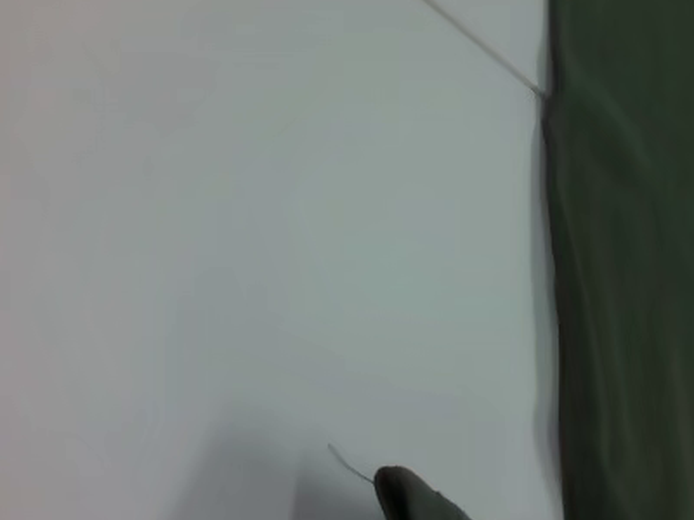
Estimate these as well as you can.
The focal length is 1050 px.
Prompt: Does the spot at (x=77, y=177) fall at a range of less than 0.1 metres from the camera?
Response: No

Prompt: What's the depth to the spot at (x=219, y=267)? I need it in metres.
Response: 0.256 metres

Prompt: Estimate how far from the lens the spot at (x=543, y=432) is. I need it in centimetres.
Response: 30.9 centimetres

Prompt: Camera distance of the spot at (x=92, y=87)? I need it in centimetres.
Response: 25.8 centimetres

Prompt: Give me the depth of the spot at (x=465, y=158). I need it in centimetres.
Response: 35.6 centimetres

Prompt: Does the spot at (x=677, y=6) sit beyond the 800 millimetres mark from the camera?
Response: No

